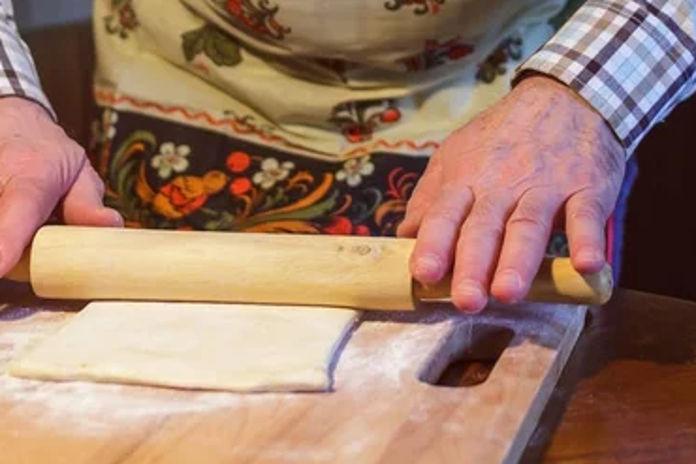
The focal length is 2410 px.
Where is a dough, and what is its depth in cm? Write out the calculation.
Location: (192, 348)
Endpoints: (12, 367), (339, 344)
Span in pixels = sqrt((339 - 12)^2 + (367 - 344)^2) = 328 px
Actual span: about 18.3 cm
Distance = focal length * actual span / span in pixels = 2410 * 18.3 / 328 = 134.5 cm
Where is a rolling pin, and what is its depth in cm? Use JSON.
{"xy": [245, 271], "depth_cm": 141.6}
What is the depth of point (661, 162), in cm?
288.5
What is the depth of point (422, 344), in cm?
136.4
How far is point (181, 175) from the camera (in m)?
1.755
